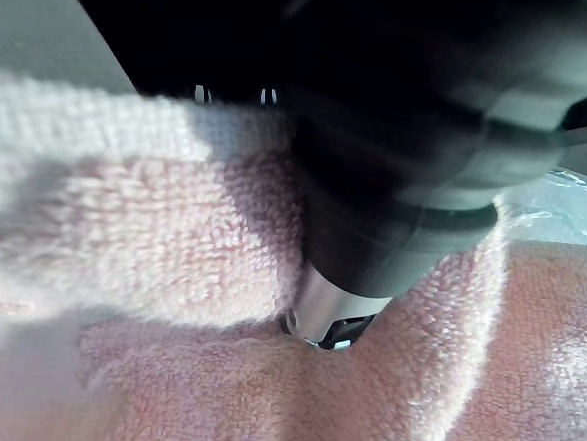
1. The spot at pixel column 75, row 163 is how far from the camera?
About 8.1 centimetres.
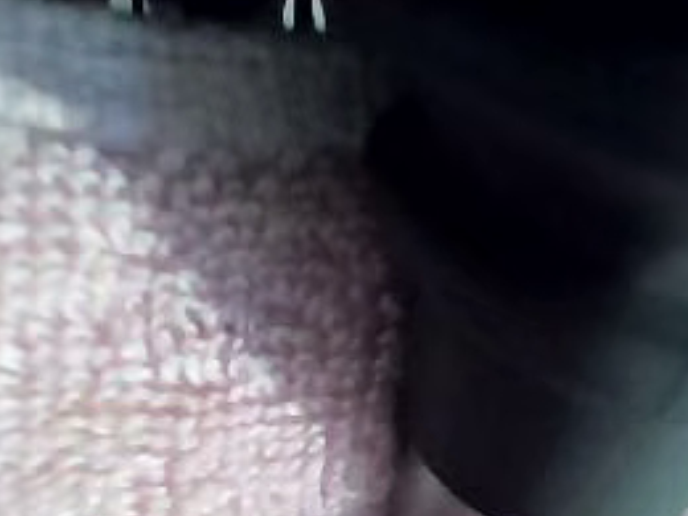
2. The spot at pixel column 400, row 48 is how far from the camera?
About 7.3 centimetres.
